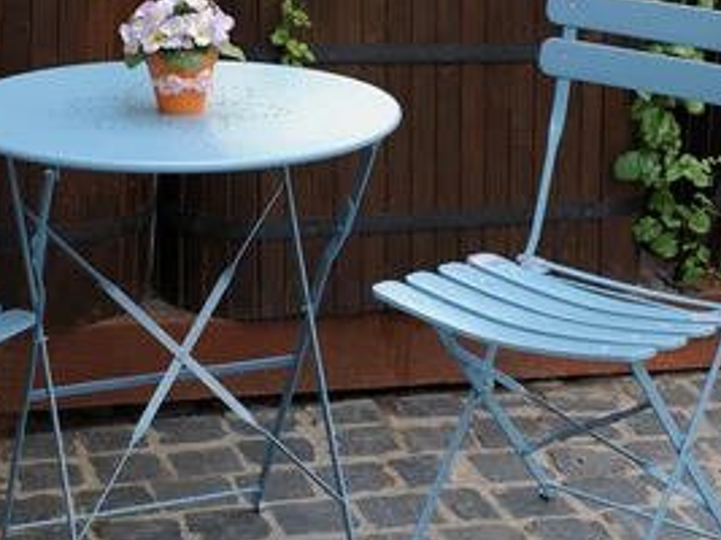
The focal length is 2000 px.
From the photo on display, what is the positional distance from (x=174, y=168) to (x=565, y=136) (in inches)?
69.4

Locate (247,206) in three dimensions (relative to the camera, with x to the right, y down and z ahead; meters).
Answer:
(-0.28, -0.16, 4.92)

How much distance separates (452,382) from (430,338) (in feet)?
0.47

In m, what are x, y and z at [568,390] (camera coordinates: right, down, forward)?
(0.55, 0.32, 5.29)

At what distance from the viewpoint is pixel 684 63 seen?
433 centimetres

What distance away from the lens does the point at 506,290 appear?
4253 millimetres

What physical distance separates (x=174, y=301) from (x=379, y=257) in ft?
1.74

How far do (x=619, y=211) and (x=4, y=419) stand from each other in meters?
1.68

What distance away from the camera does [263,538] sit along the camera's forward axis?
4.38 m

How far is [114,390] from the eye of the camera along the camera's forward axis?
4774 mm

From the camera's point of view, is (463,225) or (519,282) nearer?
(519,282)

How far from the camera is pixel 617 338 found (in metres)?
3.96

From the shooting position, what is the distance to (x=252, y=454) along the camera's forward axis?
4818 mm

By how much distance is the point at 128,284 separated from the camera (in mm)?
4935

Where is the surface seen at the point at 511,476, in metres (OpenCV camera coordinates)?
(0.36, 0.49, 4.74)

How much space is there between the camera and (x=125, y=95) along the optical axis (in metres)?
4.14

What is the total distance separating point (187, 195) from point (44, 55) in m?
0.53

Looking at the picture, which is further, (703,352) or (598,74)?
(703,352)

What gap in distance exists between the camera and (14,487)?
4313mm

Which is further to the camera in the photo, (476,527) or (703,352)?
(703,352)

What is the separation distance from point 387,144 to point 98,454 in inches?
41.1
